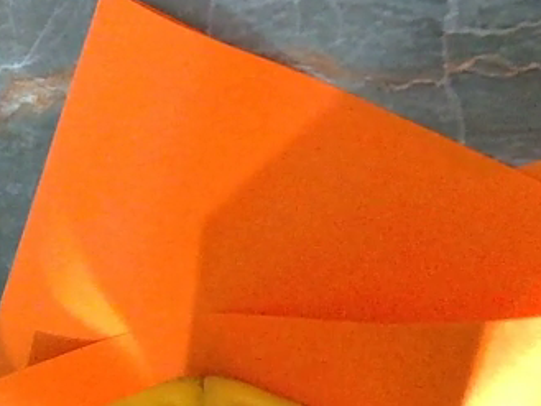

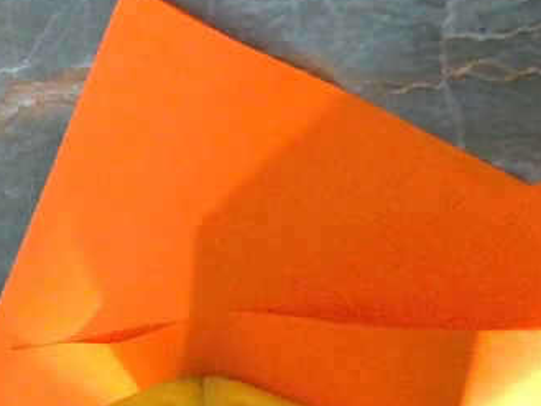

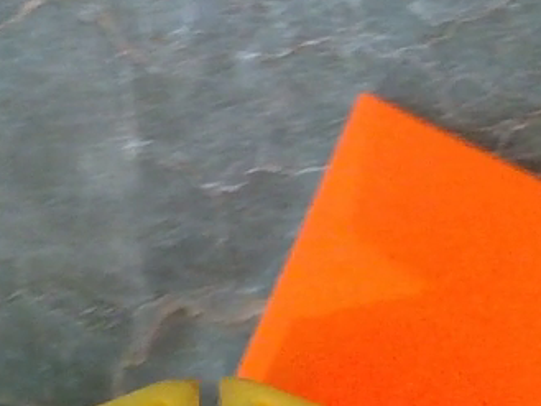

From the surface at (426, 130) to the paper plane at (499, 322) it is 0.038 meters.
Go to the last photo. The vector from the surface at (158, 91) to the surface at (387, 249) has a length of 0.068 meters.
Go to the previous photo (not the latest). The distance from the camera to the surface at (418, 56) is 0.074 meters.
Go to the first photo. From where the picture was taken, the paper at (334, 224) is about 0.080 meters away.
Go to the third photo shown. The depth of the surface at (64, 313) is 0.181 meters.
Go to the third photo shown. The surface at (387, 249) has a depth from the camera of 0.127 meters.
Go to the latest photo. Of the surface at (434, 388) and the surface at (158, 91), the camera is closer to the surface at (434, 388).
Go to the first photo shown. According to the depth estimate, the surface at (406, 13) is 0.074 meters from the camera.
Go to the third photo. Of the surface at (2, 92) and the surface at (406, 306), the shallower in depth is the surface at (406, 306).
